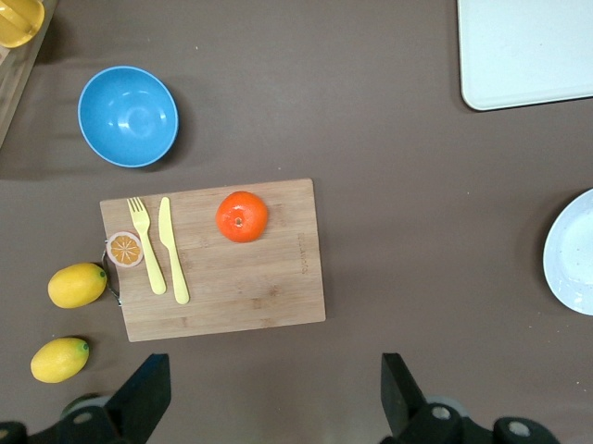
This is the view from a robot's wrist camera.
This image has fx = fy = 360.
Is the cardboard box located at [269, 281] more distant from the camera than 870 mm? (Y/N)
I can't see the cardboard box here.
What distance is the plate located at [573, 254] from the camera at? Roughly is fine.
599 mm
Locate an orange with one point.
[242, 216]
